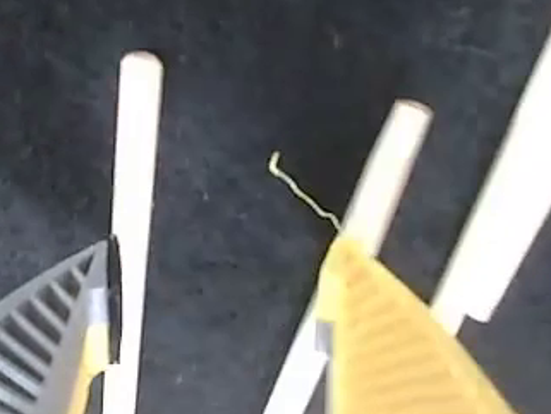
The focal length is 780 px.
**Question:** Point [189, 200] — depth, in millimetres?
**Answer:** Estimated at 127 millimetres.

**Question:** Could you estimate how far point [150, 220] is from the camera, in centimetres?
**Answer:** It's about 12.8 centimetres away.

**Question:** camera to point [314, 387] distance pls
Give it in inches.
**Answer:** The depth is 6.1 inches.

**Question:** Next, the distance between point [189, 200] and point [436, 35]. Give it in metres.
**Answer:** They're about 0.046 metres apart.

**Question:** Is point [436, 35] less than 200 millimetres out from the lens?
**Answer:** yes

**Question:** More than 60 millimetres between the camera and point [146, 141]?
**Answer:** yes

